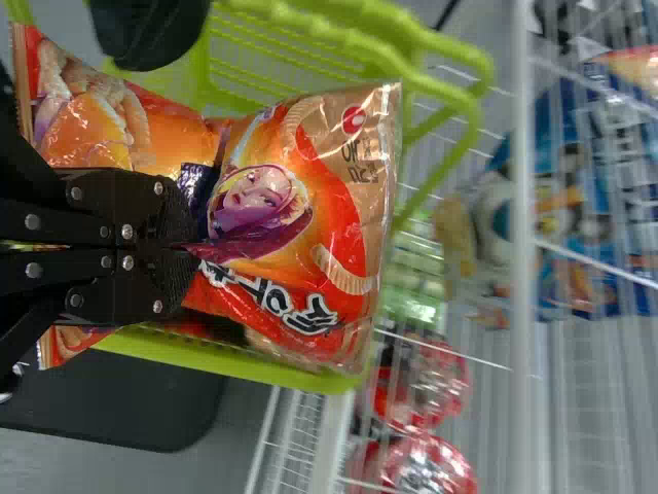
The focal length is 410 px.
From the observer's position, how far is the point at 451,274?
0.521 meters

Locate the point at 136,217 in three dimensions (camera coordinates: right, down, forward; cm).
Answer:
(-6.6, -0.9, 13.5)

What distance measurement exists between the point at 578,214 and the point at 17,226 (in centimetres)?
43.9

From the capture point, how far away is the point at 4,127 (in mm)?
92

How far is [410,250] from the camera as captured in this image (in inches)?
30.75

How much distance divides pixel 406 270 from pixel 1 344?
2.343ft

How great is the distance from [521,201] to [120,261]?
21.8cm

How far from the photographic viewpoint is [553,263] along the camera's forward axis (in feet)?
1.310

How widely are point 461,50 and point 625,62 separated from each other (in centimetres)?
24.4

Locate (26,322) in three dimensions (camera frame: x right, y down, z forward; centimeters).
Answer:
(-7.3, 1.8, 9.5)

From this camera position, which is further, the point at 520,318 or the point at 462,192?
the point at 462,192

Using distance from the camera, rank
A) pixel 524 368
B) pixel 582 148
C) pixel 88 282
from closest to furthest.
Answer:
pixel 88 282, pixel 524 368, pixel 582 148

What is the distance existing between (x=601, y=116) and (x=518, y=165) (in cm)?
22.3

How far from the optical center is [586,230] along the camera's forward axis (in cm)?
38.8

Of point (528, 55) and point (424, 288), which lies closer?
point (528, 55)

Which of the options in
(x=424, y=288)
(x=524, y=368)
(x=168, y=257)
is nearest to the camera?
(x=168, y=257)

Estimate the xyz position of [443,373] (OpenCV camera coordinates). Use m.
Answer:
(0.149, 0.174, 0.548)

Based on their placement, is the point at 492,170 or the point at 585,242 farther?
the point at 492,170

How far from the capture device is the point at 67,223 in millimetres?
106

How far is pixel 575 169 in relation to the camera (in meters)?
0.411

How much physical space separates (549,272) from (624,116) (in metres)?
0.165

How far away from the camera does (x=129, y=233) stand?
0.428 feet

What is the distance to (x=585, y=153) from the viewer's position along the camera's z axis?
40.6 centimetres
